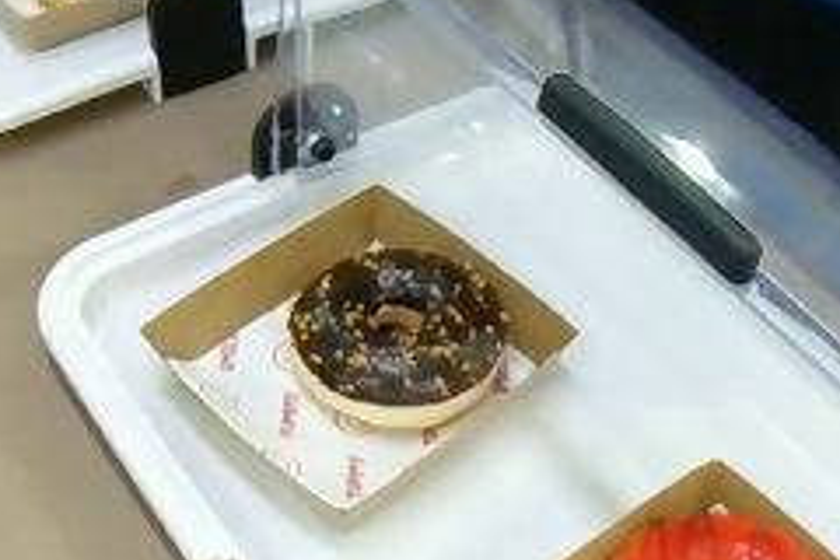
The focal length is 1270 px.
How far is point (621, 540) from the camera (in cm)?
48.3
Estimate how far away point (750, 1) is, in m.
0.879
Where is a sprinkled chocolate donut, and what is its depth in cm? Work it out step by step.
Pixel: (397, 327)
Opposite edges: (292, 337), (505, 337)
Span in the image = 505 - 292 = 213 px
Actual span ≈ 9.2 cm
Distance = focal length × actual span / span in the image = 1270 × 9.2 / 213 = 54.9 cm
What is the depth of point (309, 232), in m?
0.569
